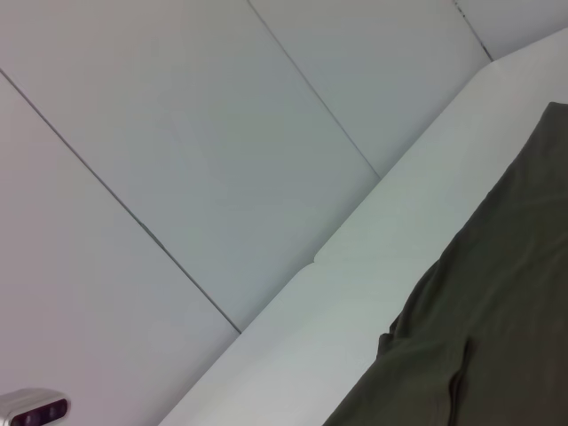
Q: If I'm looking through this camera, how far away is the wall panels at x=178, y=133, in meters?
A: 0.828
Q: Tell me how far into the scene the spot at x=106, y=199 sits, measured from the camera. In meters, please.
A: 0.772
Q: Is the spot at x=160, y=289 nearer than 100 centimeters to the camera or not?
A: yep
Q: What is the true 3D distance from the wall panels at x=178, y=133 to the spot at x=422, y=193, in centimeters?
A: 38.0
